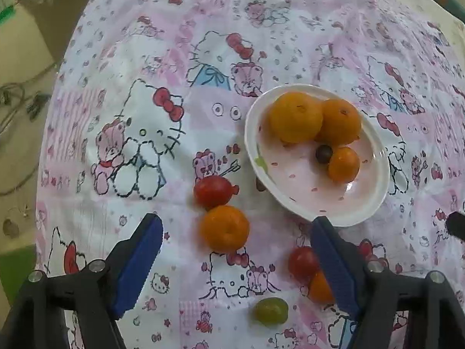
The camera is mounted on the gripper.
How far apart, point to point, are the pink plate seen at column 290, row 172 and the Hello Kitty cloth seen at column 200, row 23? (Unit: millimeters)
282 mm
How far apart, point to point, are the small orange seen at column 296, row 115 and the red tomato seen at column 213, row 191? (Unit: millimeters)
121 mm
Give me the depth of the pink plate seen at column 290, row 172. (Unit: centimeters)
26.9 cm
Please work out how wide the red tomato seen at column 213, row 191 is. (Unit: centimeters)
3.7 cm
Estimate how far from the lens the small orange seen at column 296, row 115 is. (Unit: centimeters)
24.9 cm
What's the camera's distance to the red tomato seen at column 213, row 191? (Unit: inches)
8.6 in
